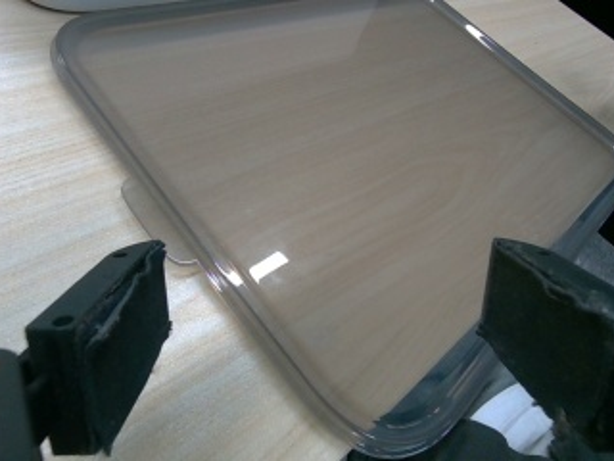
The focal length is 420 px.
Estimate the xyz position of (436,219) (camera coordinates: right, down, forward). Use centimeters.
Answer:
(6.5, -0.5, 21.1)

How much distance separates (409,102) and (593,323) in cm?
22.0

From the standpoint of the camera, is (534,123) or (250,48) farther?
(534,123)

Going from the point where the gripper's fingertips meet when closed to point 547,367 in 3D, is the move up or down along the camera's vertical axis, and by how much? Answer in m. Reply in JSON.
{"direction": "down", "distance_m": 0.018}

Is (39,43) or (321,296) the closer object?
(321,296)

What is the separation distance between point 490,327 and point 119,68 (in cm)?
19.4

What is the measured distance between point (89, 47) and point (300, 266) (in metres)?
0.149

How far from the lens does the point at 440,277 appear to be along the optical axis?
7.47 inches

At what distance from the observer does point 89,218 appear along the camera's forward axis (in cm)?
14.8

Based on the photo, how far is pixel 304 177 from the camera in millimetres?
197

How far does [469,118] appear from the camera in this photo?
28.0 cm

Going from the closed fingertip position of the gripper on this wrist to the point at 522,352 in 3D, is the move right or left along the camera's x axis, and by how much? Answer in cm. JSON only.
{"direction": "right", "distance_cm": 3.8}

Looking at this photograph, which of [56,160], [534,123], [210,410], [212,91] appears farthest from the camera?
[534,123]

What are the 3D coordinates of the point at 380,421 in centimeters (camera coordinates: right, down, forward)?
(2.5, 6.5, 14.2)

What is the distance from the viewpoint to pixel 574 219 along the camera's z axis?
253 mm

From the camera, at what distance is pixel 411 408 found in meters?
0.149

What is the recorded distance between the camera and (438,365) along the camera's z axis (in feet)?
0.535

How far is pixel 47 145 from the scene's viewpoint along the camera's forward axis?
160 mm

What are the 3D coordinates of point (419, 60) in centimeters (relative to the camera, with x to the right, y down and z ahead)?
(8.1, -12.3, 30.4)

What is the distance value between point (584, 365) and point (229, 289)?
0.361 feet

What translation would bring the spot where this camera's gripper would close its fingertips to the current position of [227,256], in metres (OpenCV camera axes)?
(-0.036, 0.002, 0.045)

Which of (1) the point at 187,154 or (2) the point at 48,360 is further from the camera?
(1) the point at 187,154

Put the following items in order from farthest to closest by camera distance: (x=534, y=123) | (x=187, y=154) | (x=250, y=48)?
(x=534, y=123), (x=250, y=48), (x=187, y=154)

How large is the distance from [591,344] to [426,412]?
94mm

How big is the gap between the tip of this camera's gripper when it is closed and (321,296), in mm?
52

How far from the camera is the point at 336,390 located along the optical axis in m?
0.143

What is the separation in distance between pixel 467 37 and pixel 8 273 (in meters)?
0.373
